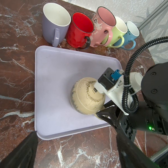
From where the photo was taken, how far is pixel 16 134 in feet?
0.707

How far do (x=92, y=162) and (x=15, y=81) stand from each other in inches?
12.04

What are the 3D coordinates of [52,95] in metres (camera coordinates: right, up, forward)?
(-0.096, -0.033, 0.281)

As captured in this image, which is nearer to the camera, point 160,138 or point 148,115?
point 148,115

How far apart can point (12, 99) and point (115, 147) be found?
13.63 inches

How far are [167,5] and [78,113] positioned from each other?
0.870 m

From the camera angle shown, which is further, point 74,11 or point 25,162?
point 74,11

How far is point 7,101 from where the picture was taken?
0.742 ft

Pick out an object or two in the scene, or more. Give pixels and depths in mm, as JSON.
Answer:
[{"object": "lavender tray", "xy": [60, 69], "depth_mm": 323}, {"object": "cream mug", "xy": [86, 96], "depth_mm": 239}]

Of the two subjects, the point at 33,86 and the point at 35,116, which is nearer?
the point at 35,116

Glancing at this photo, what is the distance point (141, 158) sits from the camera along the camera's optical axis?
65 mm

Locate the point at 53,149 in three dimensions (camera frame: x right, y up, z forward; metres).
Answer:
(-0.080, -0.159, 0.240)

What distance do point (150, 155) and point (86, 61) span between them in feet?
1.416

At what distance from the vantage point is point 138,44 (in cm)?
66.7

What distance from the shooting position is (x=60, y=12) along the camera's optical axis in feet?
1.024

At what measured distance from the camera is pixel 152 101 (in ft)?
0.395

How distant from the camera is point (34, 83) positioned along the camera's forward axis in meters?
0.269

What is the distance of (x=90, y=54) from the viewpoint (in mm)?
400
